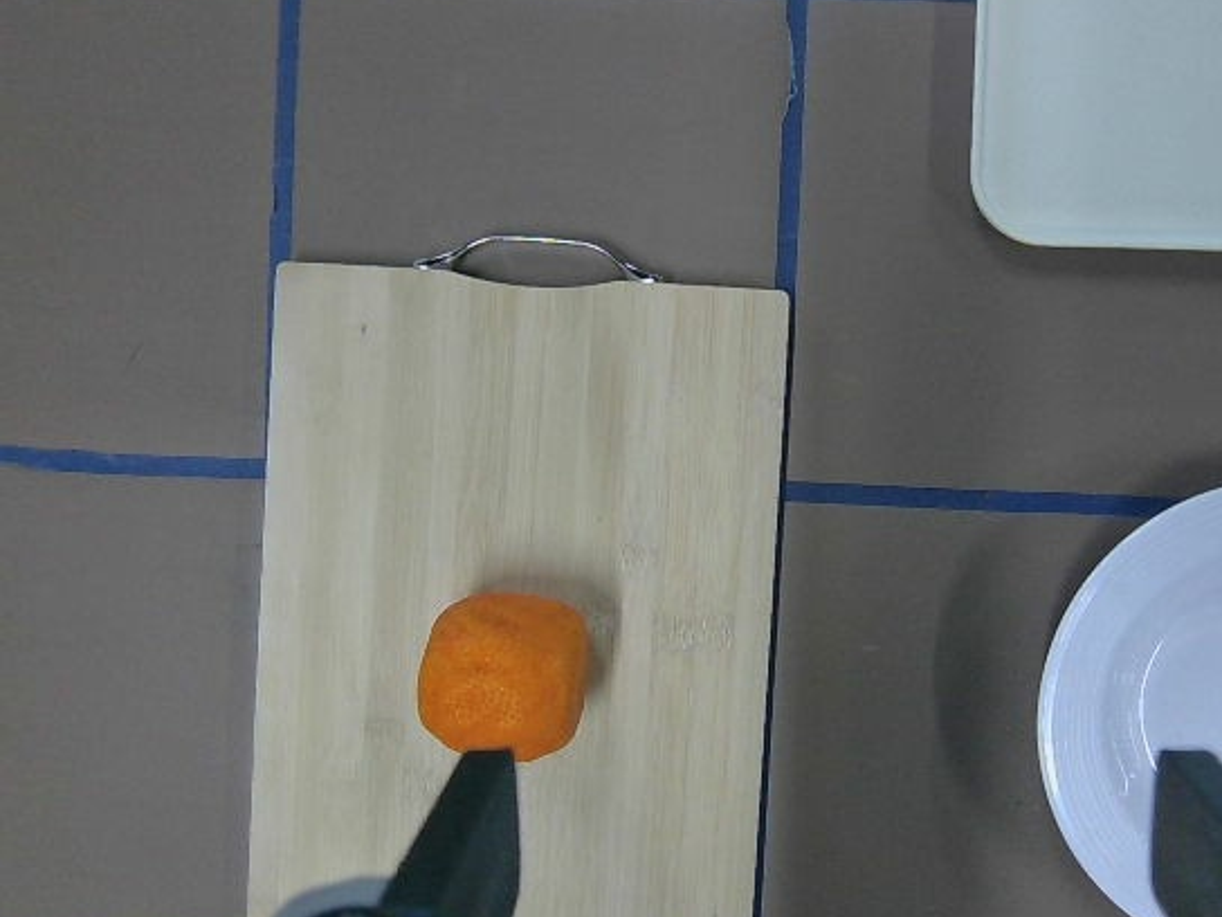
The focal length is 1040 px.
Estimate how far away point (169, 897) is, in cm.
51.2
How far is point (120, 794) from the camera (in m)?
0.510
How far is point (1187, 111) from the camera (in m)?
0.489
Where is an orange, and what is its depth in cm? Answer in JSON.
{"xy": [506, 655], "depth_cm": 43.0}
